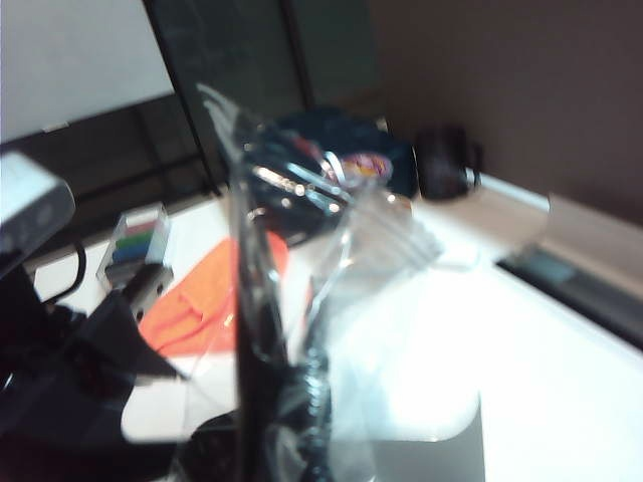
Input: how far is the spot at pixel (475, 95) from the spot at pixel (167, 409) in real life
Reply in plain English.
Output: About 0.633 meters.
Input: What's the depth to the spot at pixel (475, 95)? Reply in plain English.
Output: It's about 0.661 meters away.
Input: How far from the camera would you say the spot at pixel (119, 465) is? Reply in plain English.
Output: 0.181 meters.
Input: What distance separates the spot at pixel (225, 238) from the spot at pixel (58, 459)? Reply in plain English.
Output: Close to 0.568 meters.
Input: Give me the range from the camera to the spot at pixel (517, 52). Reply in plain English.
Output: Somewhere near 0.568 meters.
